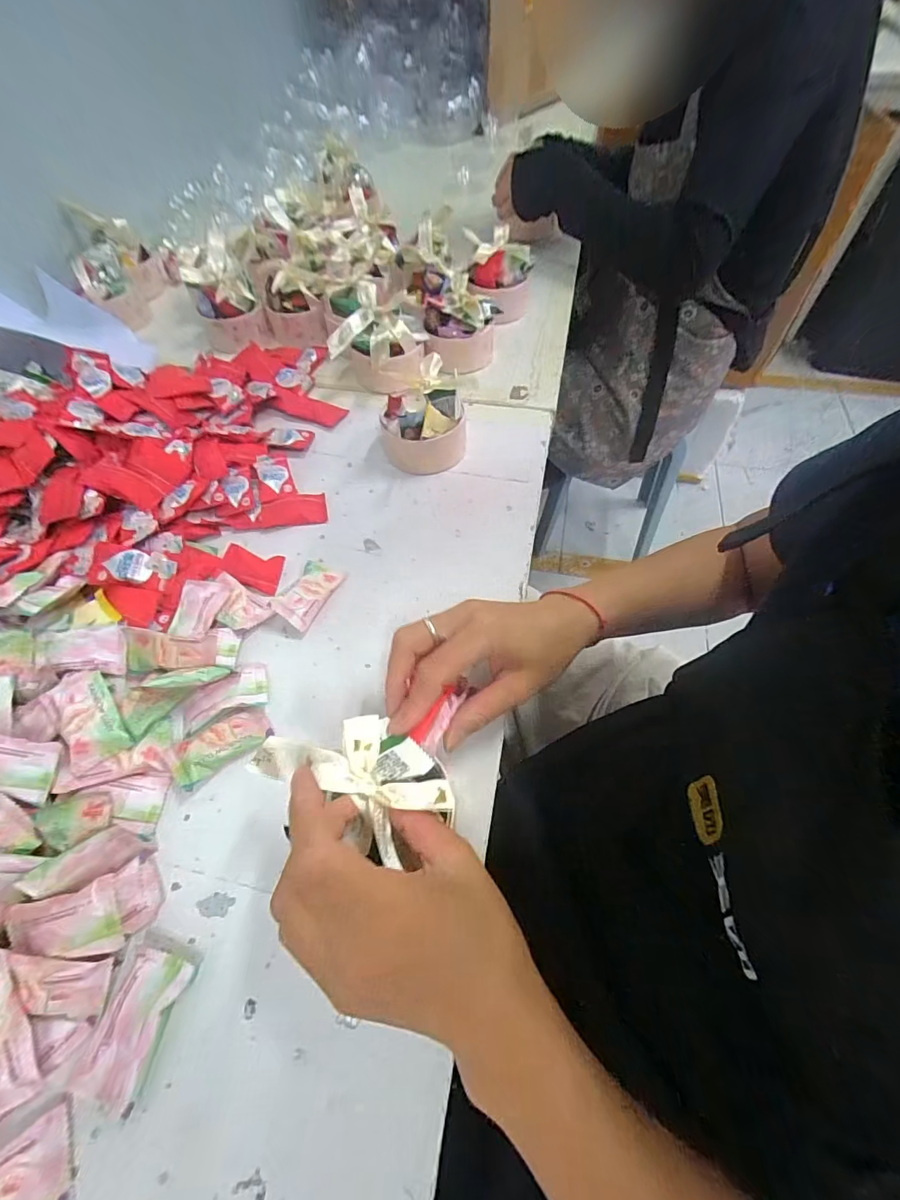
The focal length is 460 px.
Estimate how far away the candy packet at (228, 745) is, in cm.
31.5
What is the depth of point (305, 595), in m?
0.370
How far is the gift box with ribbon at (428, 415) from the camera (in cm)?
43.7
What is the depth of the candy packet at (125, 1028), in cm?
23.9
